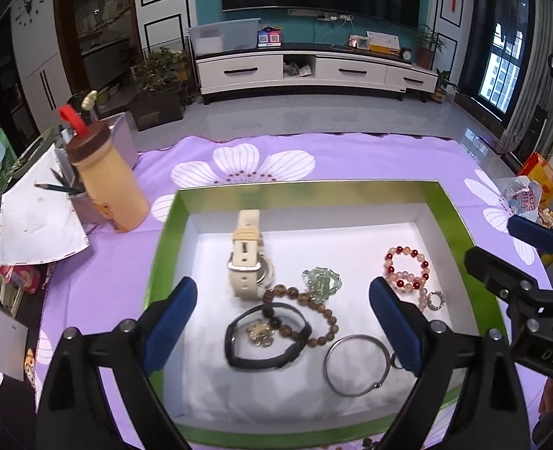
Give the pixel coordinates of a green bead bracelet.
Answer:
(321, 283)

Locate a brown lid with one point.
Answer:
(89, 142)

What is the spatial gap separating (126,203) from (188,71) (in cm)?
166.7

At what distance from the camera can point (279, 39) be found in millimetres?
1243

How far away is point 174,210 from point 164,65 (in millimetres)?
1711

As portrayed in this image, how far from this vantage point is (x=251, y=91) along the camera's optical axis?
1.504m

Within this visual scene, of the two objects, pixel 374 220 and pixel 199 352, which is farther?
pixel 374 220

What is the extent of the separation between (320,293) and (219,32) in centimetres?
165.1

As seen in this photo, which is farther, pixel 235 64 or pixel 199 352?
pixel 235 64

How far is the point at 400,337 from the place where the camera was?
72mm

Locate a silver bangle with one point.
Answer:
(356,365)

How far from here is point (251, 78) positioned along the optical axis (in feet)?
4.537

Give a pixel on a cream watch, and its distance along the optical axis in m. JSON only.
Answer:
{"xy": [246, 254], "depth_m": 0.176}

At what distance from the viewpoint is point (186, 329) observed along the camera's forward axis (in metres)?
0.191

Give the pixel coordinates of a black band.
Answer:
(266, 338)

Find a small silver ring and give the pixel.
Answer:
(434, 300)

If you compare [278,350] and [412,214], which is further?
[412,214]

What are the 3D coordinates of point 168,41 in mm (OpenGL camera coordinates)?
(-865, 1426, -1225)

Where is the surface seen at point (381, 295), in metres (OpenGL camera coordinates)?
(0.047, -0.032, -0.092)

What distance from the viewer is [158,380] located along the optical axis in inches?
4.86

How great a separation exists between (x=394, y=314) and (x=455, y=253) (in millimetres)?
167

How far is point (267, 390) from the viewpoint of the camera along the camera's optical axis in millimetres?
157

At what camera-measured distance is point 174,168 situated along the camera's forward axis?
1.114 feet
